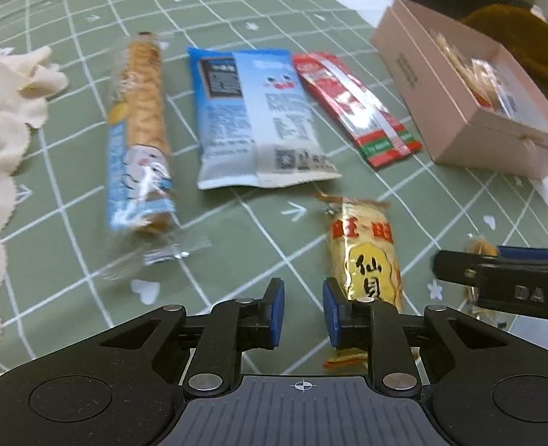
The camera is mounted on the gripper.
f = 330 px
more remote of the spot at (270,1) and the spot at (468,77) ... The spot at (270,1)
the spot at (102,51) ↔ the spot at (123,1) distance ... 107 mm
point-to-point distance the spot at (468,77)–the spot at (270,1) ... 253 mm
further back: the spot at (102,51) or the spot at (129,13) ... The spot at (129,13)
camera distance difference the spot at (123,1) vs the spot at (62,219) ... 117 mm
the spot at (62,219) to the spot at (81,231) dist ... 16 mm
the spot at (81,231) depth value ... 167 mm
